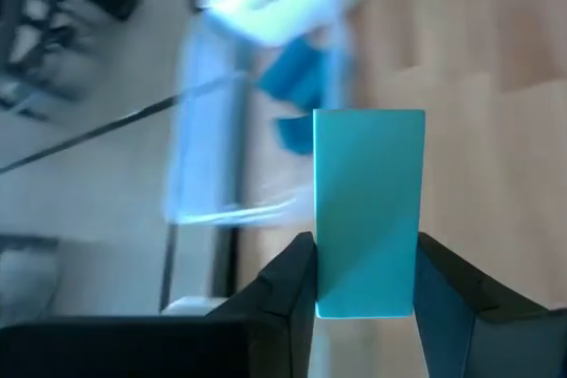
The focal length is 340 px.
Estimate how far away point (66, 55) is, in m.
2.831
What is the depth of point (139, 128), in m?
2.121
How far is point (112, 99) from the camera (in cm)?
239.0
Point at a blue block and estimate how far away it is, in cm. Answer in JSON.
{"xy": [368, 141], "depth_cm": 8.8}
